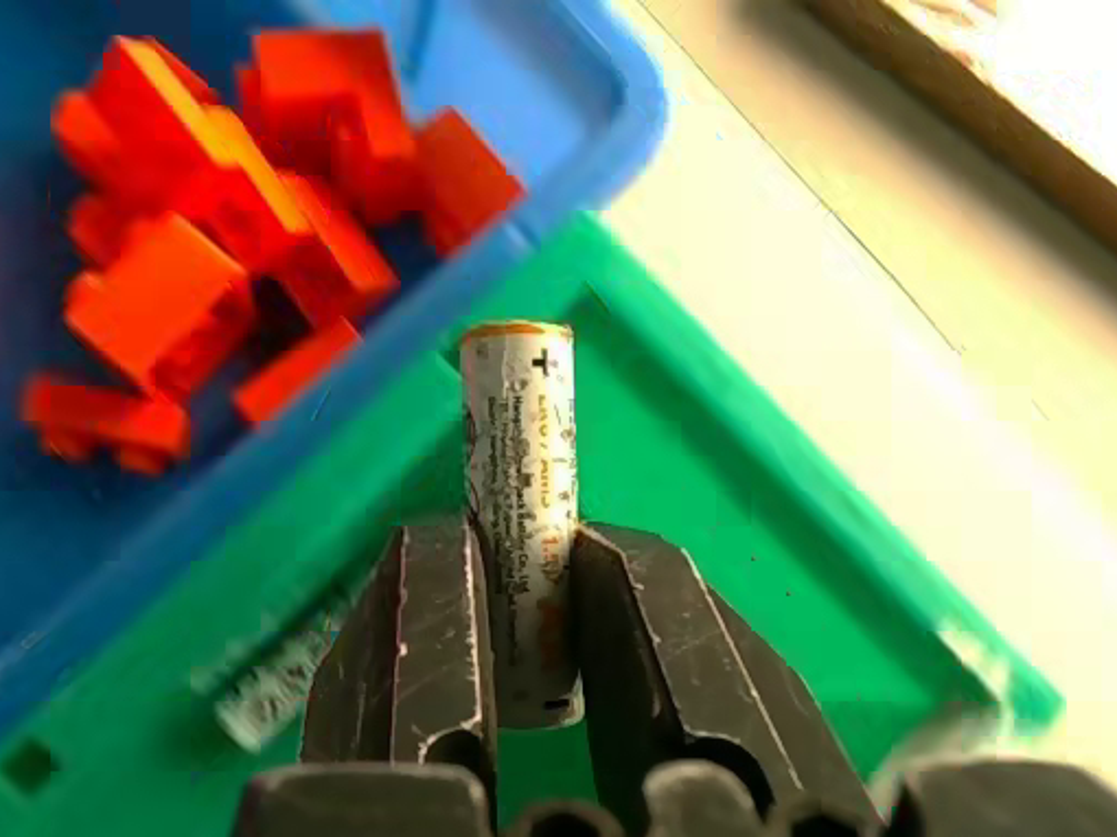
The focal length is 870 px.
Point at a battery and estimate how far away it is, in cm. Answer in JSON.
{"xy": [517, 362], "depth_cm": 10.5}
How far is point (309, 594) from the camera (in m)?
0.149
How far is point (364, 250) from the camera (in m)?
0.189
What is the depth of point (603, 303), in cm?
15.1
